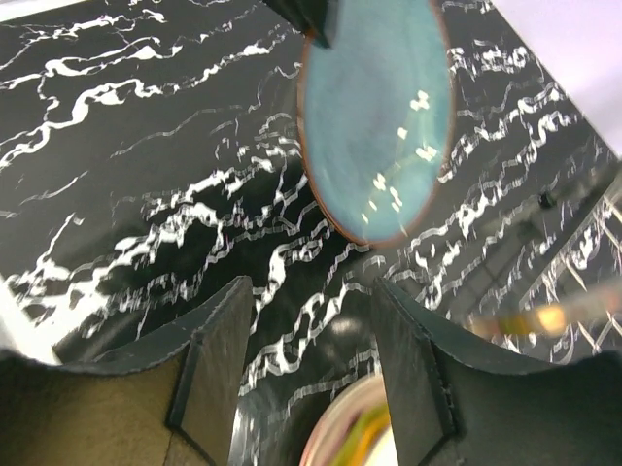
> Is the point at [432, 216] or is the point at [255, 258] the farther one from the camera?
the point at [432, 216]
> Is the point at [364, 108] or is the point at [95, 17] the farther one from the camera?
the point at [95, 17]
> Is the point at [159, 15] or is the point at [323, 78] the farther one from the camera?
the point at [159, 15]
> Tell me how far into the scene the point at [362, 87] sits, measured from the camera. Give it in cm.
27.8cm
